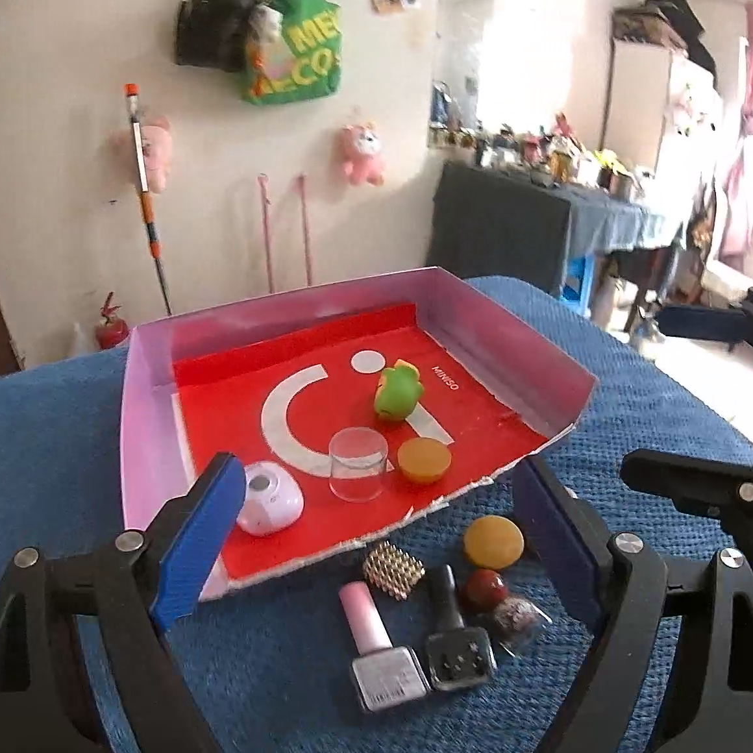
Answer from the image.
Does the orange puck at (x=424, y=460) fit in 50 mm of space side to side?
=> yes
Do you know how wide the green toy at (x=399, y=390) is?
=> Just about 34 mm.
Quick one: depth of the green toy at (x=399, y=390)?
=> Roughly 303 mm from the viewpoint.
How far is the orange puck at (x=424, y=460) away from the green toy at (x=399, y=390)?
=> About 61 mm apart.
